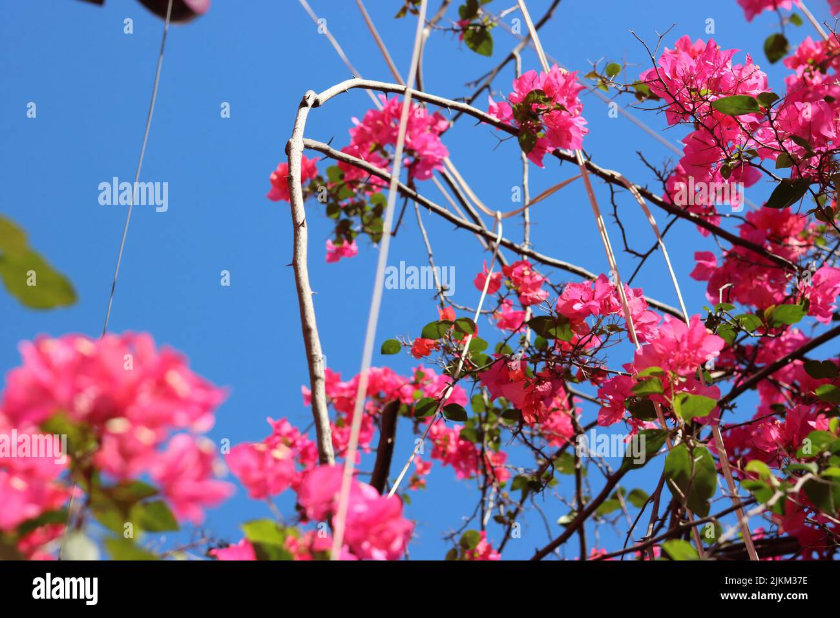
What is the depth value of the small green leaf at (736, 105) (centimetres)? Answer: 122.0 cm
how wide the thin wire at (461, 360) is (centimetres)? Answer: 0.4 cm
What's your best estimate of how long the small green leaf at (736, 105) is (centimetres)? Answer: 5.8 cm
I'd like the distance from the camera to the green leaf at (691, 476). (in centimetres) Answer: 96.5 cm
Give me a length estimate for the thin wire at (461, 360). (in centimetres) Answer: 38.1 cm
